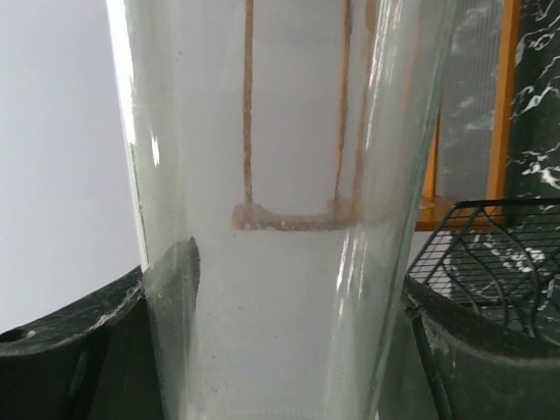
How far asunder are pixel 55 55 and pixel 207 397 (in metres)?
0.663

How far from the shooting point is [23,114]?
0.629m

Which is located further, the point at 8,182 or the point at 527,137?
the point at 8,182

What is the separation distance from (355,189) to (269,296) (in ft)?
0.085

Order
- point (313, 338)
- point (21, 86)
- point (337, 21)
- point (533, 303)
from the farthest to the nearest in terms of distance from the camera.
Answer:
point (21, 86), point (533, 303), point (313, 338), point (337, 21)

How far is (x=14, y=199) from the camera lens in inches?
25.23

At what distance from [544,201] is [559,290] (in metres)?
0.083

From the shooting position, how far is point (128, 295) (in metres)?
0.098

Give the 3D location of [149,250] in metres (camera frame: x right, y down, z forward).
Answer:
(-0.024, 0.007, 0.082)

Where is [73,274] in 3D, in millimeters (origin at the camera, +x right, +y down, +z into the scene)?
(-306, 96, 654)

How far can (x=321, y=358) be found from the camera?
90mm

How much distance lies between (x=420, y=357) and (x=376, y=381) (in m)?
0.032

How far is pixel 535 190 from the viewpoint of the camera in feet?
1.432

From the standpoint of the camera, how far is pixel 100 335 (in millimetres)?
75

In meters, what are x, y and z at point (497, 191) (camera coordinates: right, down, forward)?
(0.230, -0.020, 0.465)

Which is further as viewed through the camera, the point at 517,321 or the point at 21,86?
the point at 21,86

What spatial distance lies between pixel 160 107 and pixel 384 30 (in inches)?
1.41

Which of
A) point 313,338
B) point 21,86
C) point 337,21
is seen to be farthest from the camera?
point 21,86

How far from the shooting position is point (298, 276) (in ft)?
0.266

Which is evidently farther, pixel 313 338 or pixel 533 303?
pixel 533 303

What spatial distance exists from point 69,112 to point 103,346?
2.112ft

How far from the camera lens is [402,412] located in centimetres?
8.9

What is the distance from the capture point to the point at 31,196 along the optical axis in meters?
0.641
